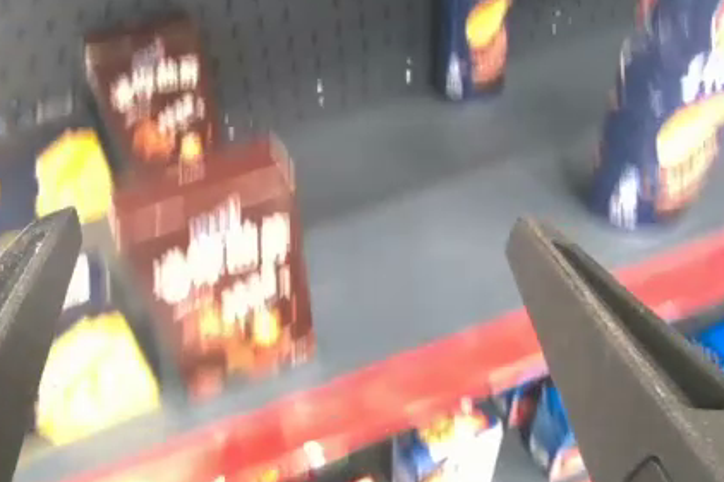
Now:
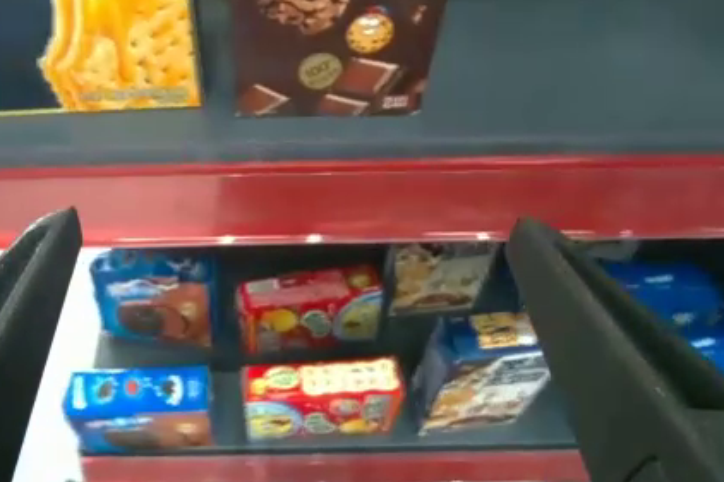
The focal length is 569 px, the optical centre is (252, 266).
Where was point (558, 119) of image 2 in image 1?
[410, 329]
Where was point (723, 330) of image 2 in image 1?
hidden
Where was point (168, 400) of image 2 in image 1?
out of view
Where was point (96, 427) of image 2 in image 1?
out of view
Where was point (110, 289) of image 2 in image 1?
out of view
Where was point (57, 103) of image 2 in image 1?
[58, 440]
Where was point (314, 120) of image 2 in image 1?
[248, 391]
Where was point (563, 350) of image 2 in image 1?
on the gripper
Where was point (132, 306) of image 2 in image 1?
out of view
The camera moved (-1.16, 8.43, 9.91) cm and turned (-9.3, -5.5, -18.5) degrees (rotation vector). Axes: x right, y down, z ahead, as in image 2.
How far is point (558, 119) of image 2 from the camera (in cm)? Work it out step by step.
Match in image 1: (410, 329)
Lens distortion: small
Without the rotation = (410, 329) rotated by (9.3, 5.5, 18.5) degrees = (453, 295)
Parallax in y = 295 - 119 = 176 px
Pixels from centre = 295 - 266 = 29 px
Depth = (focal length × move down - pixels from centre × move ahead) / parallax = (569 × 8.43 - 29 × 9.91) / 176 = (4796.67 - 287.39) / 176 = 4509.28 / 176 = 25.6 cm
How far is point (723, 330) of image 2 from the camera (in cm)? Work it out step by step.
Match in image 1: hidden, so can't triangulate
Estimated depth ≈ 52.5 cm
